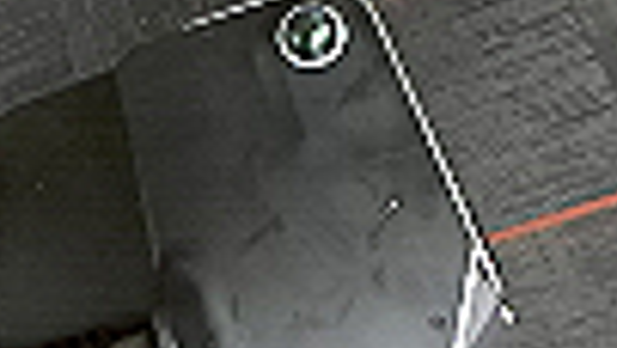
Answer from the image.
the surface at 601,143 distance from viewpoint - 69 cm.
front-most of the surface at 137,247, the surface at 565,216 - The surface at 137,247.
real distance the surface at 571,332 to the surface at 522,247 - 11 cm.
